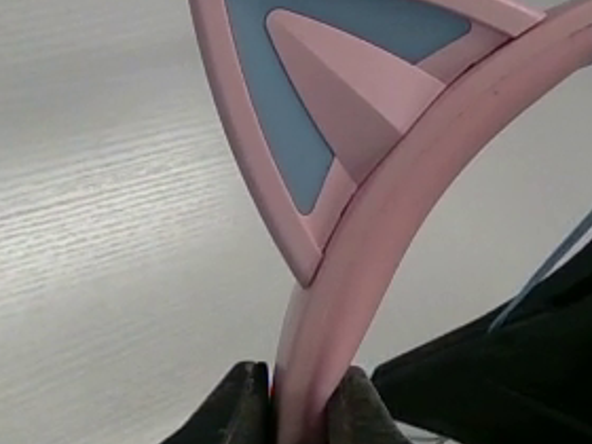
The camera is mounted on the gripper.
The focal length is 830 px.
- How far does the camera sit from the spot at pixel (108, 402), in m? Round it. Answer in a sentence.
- From the viewpoint of this photo, the spot at pixel (108, 402) is 0.38 m away.
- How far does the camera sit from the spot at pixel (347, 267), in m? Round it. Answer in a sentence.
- From the viewpoint of this photo, the spot at pixel (347, 267) is 0.12 m away.
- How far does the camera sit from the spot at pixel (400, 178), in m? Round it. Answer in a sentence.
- From the viewpoint of this photo, the spot at pixel (400, 178) is 0.12 m away.
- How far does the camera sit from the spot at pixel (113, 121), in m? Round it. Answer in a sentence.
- From the viewpoint of this photo, the spot at pixel (113, 121) is 0.43 m away.
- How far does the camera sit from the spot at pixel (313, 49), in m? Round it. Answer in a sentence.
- From the viewpoint of this photo, the spot at pixel (313, 49) is 0.12 m away.
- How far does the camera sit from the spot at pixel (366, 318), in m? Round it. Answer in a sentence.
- From the viewpoint of this photo, the spot at pixel (366, 318) is 0.12 m away.
